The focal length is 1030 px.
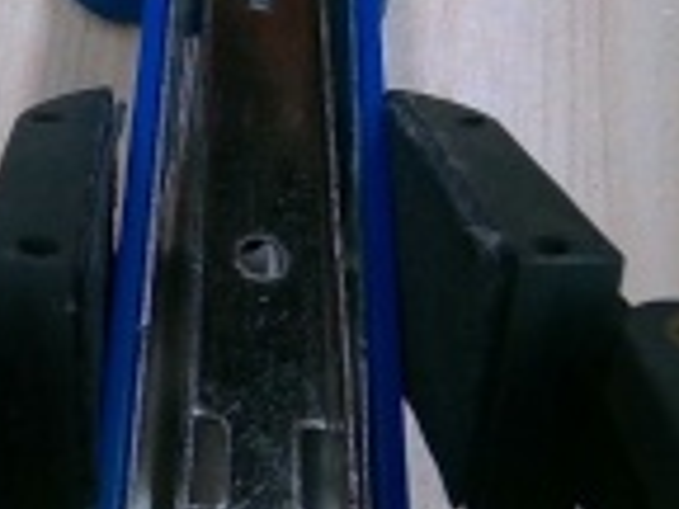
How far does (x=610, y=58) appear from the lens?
16.6cm

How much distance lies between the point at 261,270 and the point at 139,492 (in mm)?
21

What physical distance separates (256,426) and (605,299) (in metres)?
0.028

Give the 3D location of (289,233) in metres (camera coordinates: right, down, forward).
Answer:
(-0.005, -0.002, 0.089)

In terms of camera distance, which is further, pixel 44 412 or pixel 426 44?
pixel 426 44

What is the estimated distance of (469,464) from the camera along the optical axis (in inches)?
3.12

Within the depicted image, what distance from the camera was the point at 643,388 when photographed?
0.069m

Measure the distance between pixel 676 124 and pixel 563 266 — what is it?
0.105 m

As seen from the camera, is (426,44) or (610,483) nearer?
(610,483)

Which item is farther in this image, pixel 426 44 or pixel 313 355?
pixel 426 44

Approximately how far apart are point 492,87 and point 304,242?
0.262ft

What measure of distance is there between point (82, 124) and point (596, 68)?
0.103m

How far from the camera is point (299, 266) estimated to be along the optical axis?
87 mm

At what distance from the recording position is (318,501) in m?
0.080

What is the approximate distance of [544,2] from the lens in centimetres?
16.5

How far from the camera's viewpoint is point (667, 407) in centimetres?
6.7

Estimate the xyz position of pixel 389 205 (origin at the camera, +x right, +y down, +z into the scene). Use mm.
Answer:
(4, -4, 92)

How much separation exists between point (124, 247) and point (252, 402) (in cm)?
1.6

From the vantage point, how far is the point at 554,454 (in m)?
0.078

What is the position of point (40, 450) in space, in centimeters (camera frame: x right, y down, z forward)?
(-2.2, 1.4, 7.2)

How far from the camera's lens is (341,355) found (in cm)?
8.5
